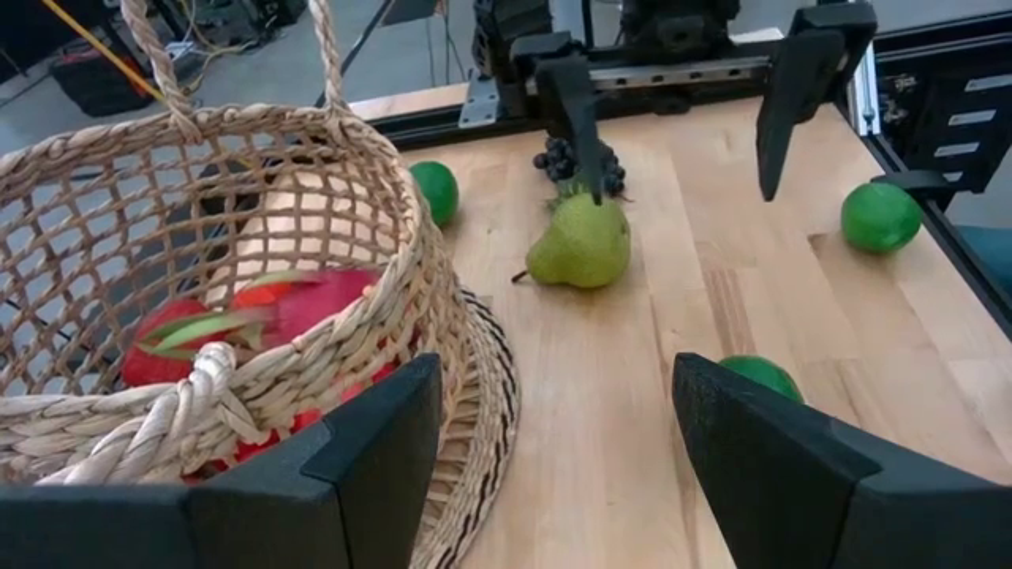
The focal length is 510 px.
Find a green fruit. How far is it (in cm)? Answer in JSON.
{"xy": [879, 214], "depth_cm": 39.4}
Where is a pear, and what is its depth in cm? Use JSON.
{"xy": [577, 255], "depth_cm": 42.1}
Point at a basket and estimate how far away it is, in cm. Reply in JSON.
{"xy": [166, 204], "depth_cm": 40.6}
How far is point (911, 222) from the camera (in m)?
0.389
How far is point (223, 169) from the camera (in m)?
0.405
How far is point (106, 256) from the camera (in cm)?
38.9
